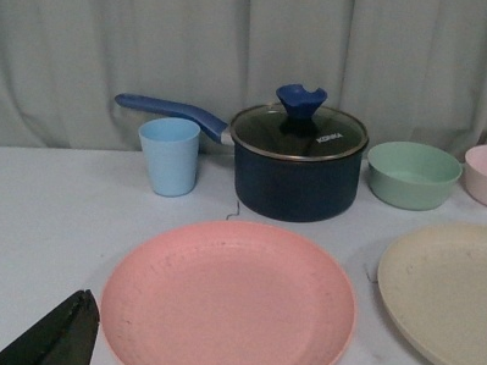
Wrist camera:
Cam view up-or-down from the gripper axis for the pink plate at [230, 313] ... Down
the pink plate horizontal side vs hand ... Left
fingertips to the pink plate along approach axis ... 26 centimeters
